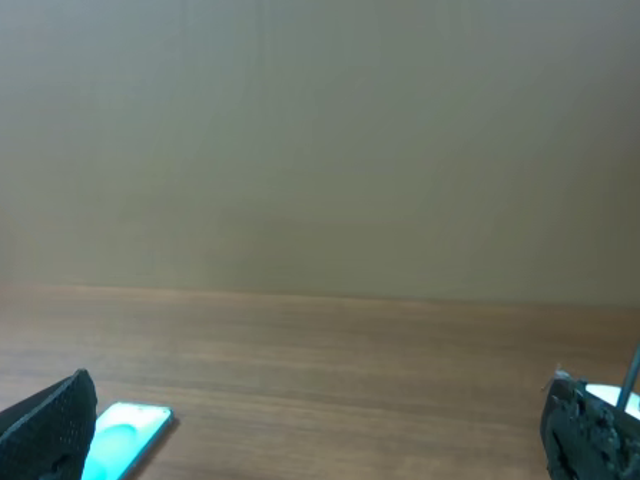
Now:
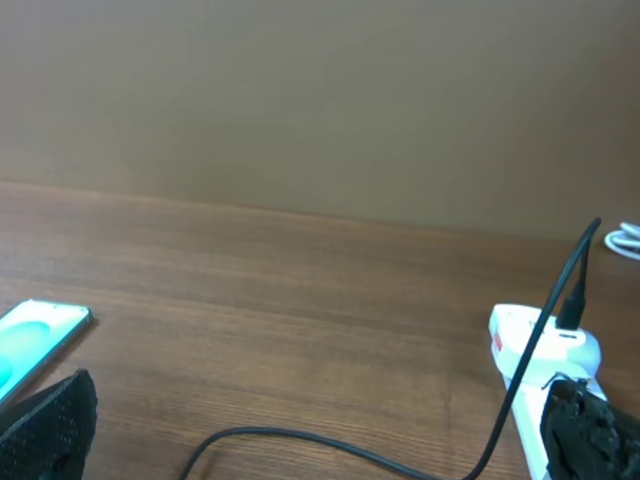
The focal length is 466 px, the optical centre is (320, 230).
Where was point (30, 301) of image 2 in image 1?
[118, 404]
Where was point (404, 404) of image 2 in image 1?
out of view
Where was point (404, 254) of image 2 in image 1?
[470, 333]
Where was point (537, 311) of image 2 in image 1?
[617, 390]
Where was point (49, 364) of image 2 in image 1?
[138, 467]
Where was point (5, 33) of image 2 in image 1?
[91, 158]
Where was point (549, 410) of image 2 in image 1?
on the gripper
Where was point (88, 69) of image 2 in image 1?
[161, 181]
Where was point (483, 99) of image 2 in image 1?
[531, 174]
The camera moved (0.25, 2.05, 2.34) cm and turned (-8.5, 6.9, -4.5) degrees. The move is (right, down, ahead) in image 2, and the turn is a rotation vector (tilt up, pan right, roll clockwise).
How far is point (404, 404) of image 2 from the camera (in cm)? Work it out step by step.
Match in image 1: out of view, so can't triangulate
Estimated depth ~ 34.2 cm
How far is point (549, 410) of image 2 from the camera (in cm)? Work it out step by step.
Match in image 1: it moves with the camera, so can't triangulate
Estimated depth ~ 9.4 cm
